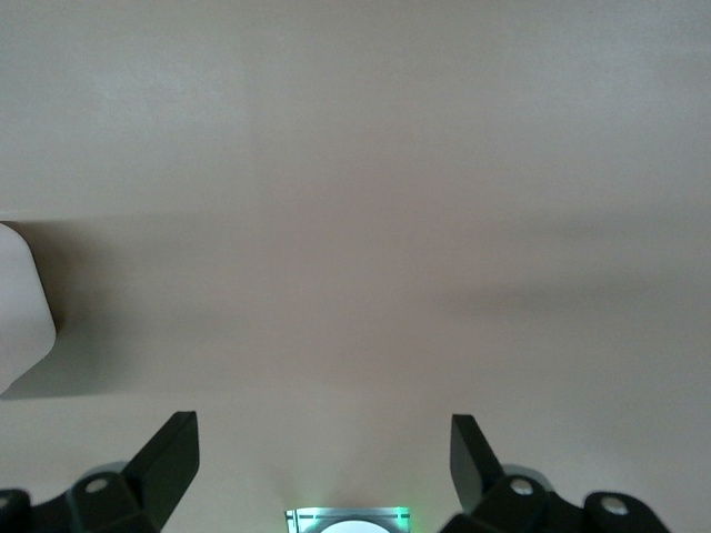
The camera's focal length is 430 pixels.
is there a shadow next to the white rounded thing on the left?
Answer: Yes, there is
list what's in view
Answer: Black gripper fingers, white rounded object, pale plain surface, greenish-lit object at bottom edge
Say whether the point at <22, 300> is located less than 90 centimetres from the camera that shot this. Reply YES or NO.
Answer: YES
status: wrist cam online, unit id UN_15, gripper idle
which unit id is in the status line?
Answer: The unit id is UN_15.
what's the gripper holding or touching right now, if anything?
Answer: Nothing that I can see
